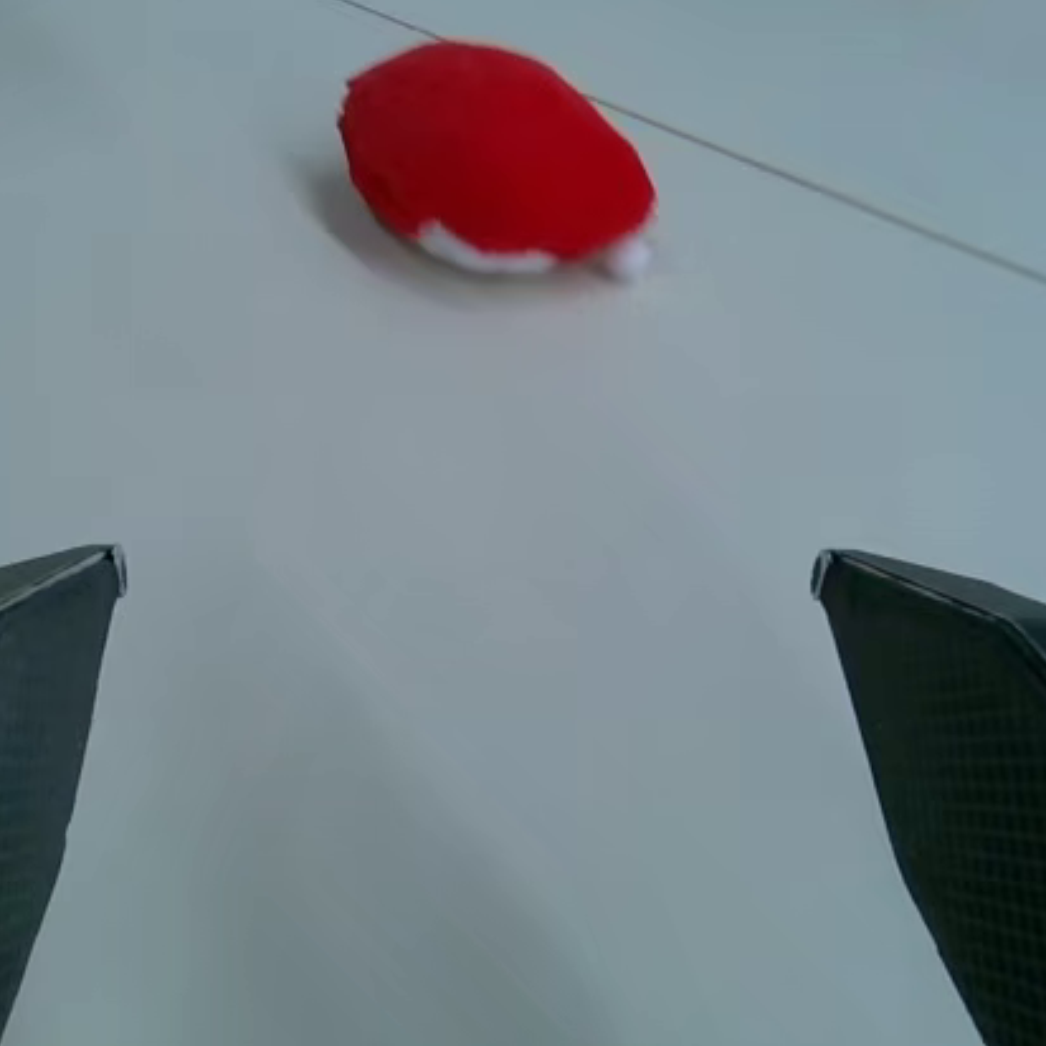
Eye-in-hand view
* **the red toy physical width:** 7.2 cm
